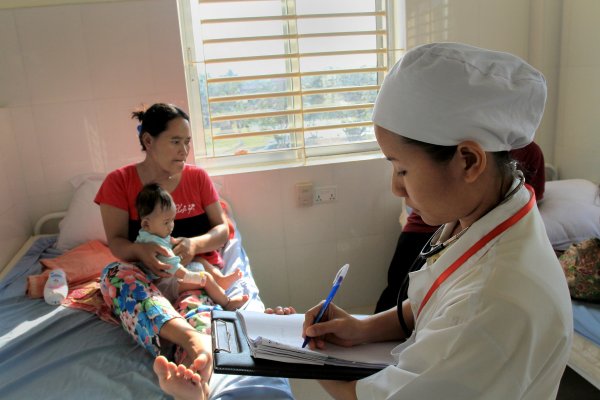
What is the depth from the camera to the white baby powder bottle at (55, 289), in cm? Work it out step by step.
Opposite edges: (56, 268), (56, 305)
Real size across the line of sight: about 14.1 cm
Apparent size = 305 - 268 = 37 px
Focal length: about 510 px
Distance = focal length * real size / apparent size = 510 * 14.1 / 37 = 194.4 cm
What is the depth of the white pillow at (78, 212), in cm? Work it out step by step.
Opposite edges: (80, 176), (80, 244)
Real size across the line of sight: about 32.8 cm
Apparent size = 244 - 176 = 68 px
Distance = focal length * real size / apparent size = 510 * 32.8 / 68 = 246.0 cm
